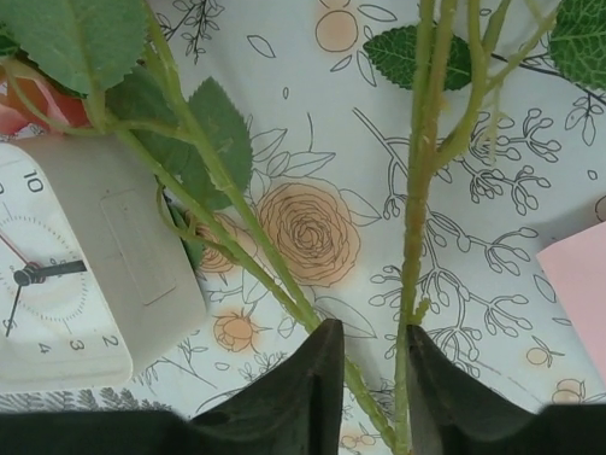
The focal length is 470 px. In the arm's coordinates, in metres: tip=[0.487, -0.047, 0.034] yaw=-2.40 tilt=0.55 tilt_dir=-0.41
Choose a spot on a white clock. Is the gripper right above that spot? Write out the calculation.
White clock: at (60, 284)
Going straight down, the gripper lands at: (387, 304)
Gap right in the image ≈ -0.114 m
Gap up in the image ≈ 0.008 m
Image right, in the arm's axes = (cos(yaw), sin(yaw)) = (cos(-2.40), sin(-2.40)) = (-0.737, -0.675)
Image up, in the arm's axes = (-sin(yaw), cos(yaw)) = (0.675, -0.737)
Move = gap right × image right + gap up × image up = -0.114 × (-0.737, -0.675) + 0.008 × (0.675, -0.737) = (0.089, 0.071) m
Target = tip + move = (0.487, -0.047) + (0.089, 0.071) = (0.576, 0.024) m
Length of the move = √(0.089² + 0.071²) = 0.114 m
Lined up (within 0.02 m)? 0.114 ≥ 0.02, so no
